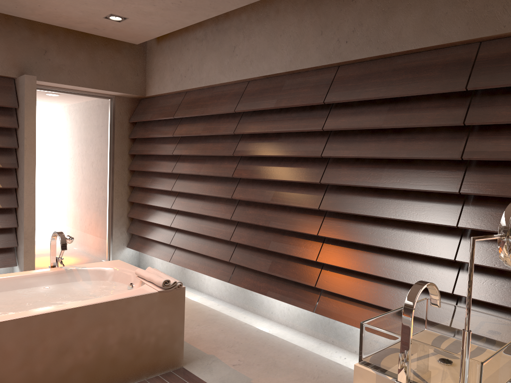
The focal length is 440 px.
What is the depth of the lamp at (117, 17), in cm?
389.6
